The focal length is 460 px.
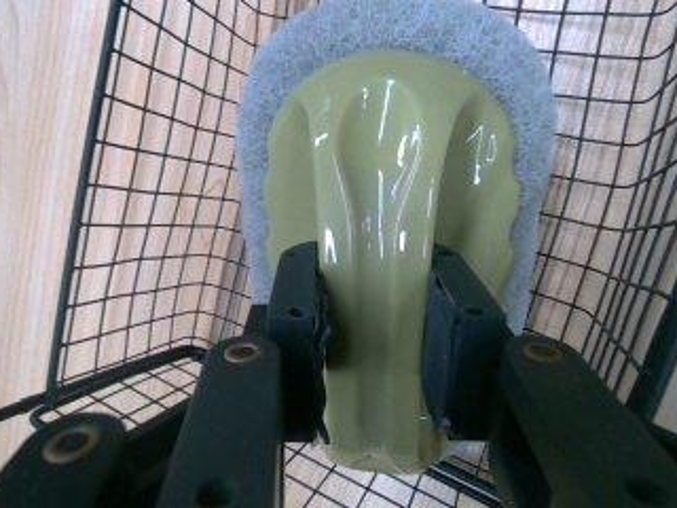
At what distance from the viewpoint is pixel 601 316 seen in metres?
0.155

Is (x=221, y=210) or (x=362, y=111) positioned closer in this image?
(x=362, y=111)

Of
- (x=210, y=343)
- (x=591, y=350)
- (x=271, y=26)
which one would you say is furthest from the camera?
(x=210, y=343)

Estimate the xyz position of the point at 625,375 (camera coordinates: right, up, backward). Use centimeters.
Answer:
(9.3, -4.0, -15.3)

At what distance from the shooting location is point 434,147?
0.273 feet

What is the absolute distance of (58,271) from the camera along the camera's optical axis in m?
0.251

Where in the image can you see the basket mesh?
[136, 212]

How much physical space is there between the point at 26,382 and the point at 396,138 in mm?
288

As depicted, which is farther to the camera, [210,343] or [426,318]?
[210,343]

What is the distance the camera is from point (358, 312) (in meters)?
0.089

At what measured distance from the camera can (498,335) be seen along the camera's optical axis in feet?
0.252

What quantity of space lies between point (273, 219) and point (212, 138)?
0.367ft

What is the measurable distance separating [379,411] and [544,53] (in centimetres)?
13.3

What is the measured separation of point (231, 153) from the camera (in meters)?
0.203

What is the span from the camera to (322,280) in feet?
0.296

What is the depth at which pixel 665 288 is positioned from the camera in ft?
0.486

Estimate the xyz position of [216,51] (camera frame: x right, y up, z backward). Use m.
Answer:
(-0.055, 0.091, -0.205)

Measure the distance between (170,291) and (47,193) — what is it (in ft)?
0.331
